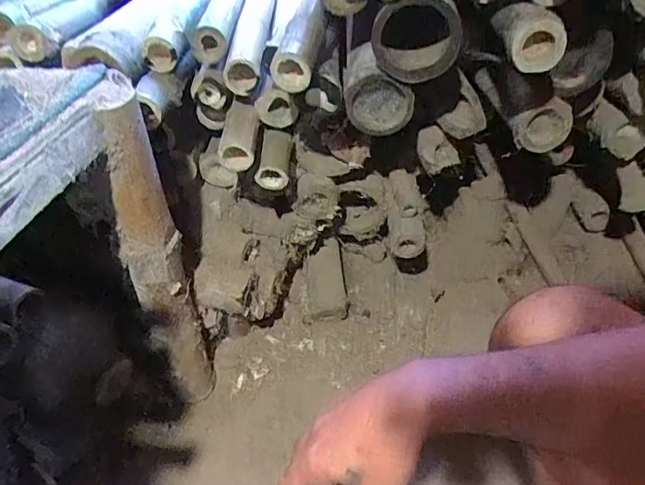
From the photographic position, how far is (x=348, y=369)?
2.766 feet

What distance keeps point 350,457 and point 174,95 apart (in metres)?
0.50

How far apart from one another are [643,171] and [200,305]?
0.75 m

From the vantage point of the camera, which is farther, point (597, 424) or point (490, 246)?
point (490, 246)

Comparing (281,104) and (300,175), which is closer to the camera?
(281,104)

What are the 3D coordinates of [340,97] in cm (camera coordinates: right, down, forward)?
(2.4, -18.6, 62.8)

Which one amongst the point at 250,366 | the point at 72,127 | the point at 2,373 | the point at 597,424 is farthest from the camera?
the point at 250,366

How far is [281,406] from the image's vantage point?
798 mm

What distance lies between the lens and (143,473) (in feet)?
2.38

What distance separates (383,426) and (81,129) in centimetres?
38.4

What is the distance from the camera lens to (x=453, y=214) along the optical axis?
1033 millimetres

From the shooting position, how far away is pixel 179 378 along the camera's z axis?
2.504 ft

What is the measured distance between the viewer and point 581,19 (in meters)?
0.55

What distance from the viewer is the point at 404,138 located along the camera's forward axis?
2.733ft

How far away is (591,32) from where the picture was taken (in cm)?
59.2

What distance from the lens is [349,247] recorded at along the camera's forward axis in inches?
39.86

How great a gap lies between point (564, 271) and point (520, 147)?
431 millimetres

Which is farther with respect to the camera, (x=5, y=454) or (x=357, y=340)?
(x=357, y=340)

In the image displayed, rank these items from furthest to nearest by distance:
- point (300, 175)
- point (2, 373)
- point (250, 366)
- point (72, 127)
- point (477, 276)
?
point (477, 276), point (250, 366), point (300, 175), point (2, 373), point (72, 127)

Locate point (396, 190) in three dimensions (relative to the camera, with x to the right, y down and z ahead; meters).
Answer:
(0.128, -0.090, 0.843)

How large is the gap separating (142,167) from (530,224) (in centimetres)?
85.3

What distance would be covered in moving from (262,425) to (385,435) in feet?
1.67

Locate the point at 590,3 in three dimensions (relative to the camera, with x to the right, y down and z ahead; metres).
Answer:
(0.298, -0.265, 0.541)
